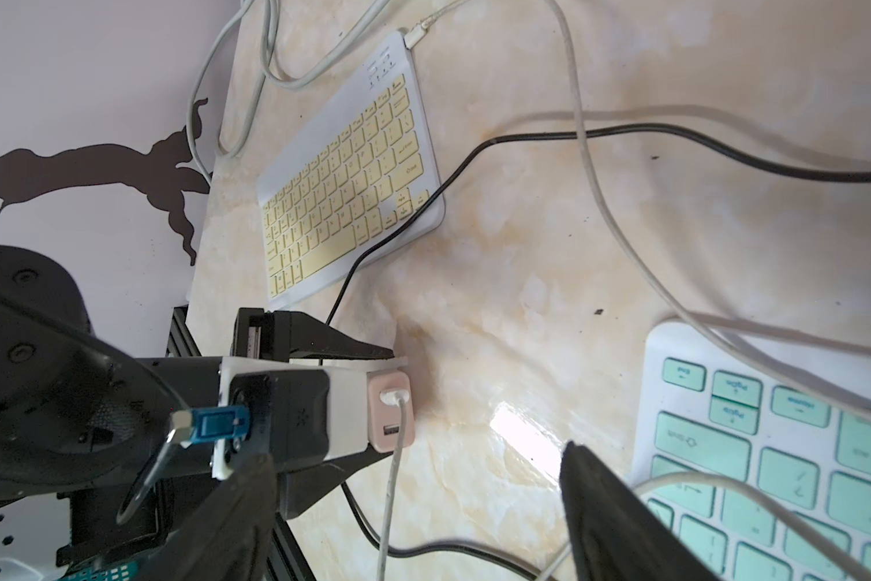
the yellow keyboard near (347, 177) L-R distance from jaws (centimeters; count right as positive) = -6
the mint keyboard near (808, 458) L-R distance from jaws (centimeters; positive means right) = +14
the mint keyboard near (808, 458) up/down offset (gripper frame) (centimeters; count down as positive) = +3
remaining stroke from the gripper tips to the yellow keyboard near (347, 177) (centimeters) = 26
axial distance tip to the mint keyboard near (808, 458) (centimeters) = 3
